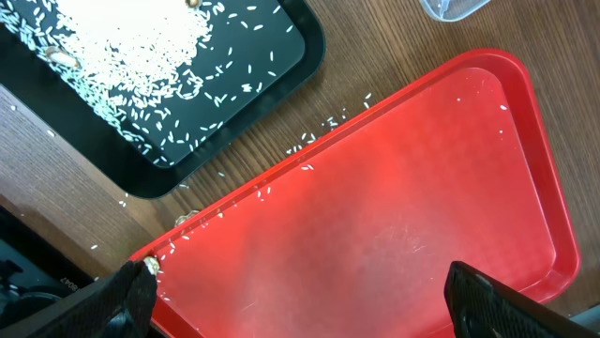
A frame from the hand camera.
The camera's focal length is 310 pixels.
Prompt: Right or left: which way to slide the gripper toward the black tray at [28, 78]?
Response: left

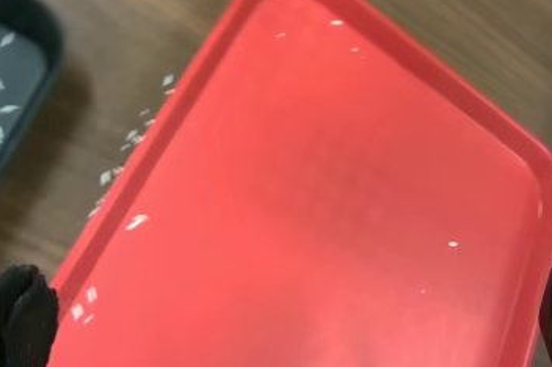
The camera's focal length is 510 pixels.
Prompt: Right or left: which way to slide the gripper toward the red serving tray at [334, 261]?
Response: right

